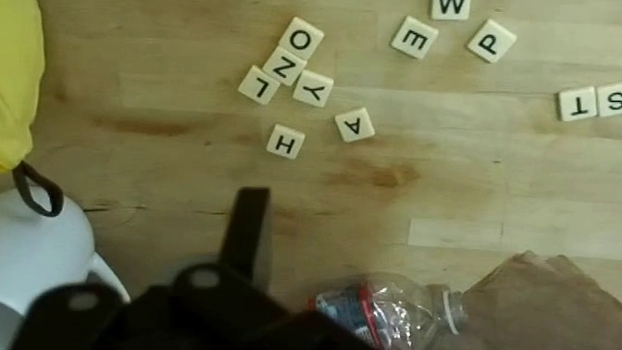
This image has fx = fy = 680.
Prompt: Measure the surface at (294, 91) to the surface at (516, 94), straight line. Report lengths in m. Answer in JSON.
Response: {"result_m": 0.123}

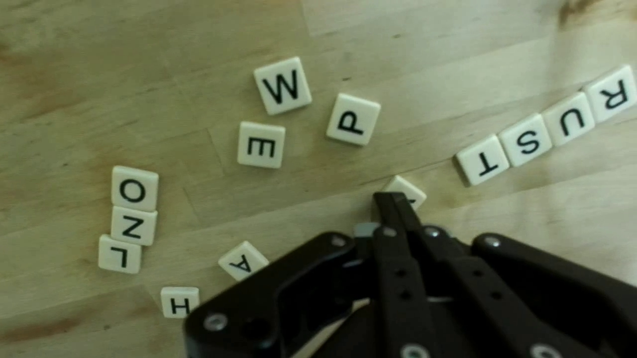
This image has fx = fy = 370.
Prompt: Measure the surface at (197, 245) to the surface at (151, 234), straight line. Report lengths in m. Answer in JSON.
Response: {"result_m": 0.022}

